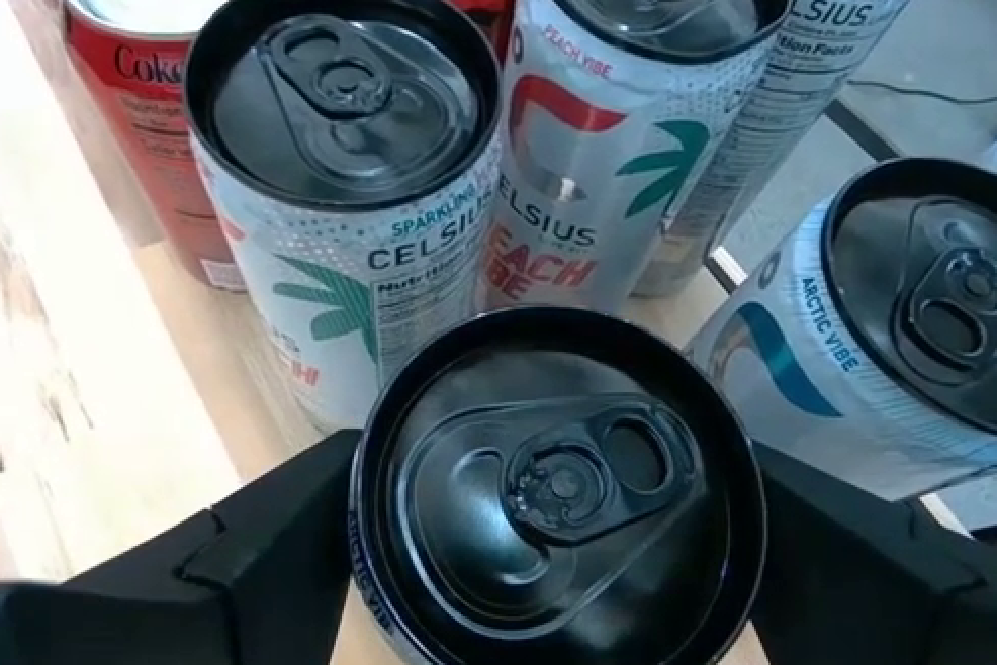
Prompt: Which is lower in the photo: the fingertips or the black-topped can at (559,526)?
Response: The black-topped can at (559,526)

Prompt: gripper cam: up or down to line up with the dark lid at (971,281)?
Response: Up

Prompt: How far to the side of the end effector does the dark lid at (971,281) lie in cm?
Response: Right 7.4 centimetres

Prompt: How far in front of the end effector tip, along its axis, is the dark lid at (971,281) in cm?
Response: 1.2 centimetres

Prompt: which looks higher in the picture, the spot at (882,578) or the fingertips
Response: The fingertips

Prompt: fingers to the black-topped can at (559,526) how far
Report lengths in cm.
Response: 2.3 centimetres

